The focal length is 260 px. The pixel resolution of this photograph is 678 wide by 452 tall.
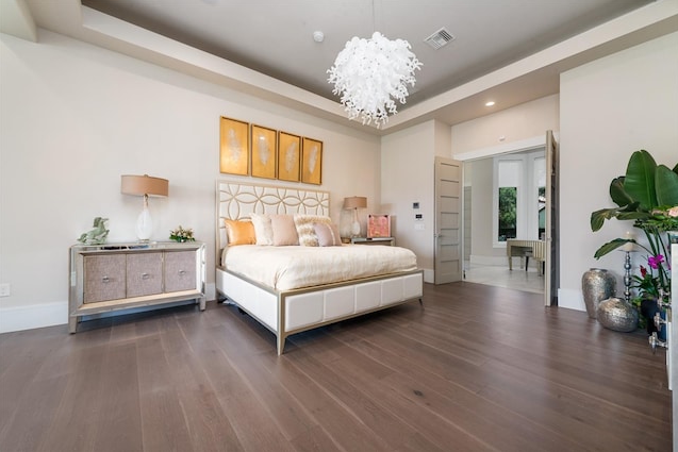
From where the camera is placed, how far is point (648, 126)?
2926 mm

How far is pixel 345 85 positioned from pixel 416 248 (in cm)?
380

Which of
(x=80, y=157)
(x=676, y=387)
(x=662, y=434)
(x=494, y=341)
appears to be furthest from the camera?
(x=80, y=157)

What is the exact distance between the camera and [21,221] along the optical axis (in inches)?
106

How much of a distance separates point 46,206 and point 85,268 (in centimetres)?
88

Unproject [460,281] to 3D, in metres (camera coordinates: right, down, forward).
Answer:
(2.48, 1.13, 5.34)

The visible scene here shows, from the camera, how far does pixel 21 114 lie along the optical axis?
2698 mm

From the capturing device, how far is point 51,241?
111 inches

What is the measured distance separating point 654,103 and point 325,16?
3.80 m

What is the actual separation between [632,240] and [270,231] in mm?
4179

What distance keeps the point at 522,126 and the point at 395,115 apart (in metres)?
2.17

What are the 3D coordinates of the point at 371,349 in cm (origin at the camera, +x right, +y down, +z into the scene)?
(29, 109, 232)

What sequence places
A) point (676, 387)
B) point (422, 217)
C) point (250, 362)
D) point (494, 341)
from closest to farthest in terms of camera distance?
point (676, 387) < point (250, 362) < point (494, 341) < point (422, 217)

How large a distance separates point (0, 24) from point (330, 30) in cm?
325

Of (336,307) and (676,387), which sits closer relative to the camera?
(676,387)

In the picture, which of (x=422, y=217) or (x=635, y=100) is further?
(x=422, y=217)

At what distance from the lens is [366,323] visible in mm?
2960

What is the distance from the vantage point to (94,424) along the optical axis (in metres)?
1.40

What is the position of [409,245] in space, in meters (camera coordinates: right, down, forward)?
(1.50, 0.41, 5.56)

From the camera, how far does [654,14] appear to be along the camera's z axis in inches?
104

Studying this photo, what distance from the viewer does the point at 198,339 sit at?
8.13 ft

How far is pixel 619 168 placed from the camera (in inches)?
122

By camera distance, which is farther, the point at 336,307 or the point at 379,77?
the point at 336,307
